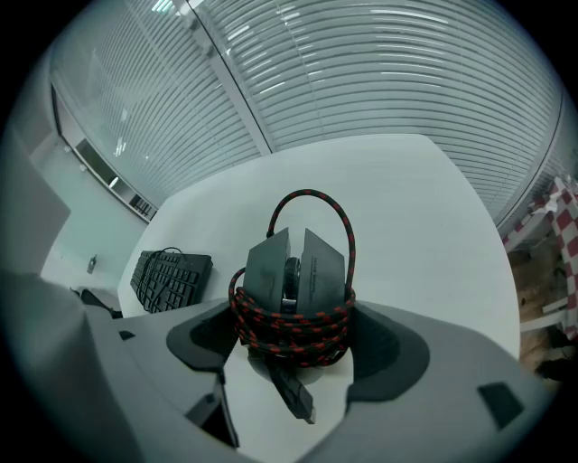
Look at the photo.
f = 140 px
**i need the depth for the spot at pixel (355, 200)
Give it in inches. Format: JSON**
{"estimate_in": 7.2}

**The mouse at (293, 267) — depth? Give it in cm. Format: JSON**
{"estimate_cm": 9.9}

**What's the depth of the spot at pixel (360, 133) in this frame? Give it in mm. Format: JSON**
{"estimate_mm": 304}

